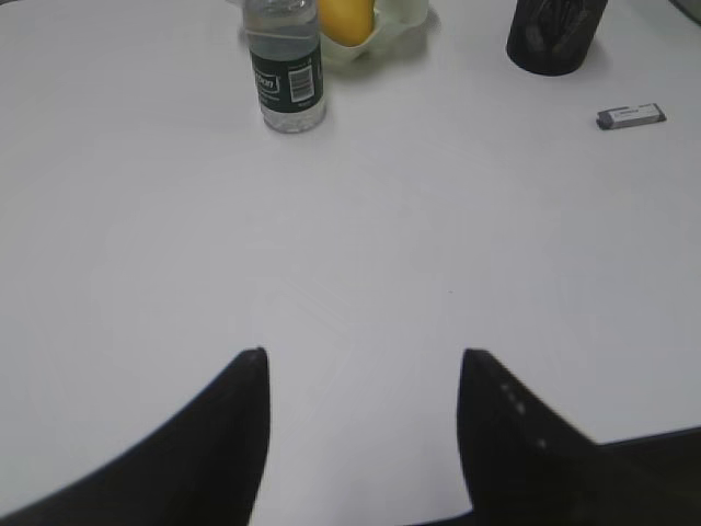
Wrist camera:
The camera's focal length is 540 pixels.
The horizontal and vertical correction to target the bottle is 2.3in left and 3.3in up.
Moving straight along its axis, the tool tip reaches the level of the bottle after 12.6in.
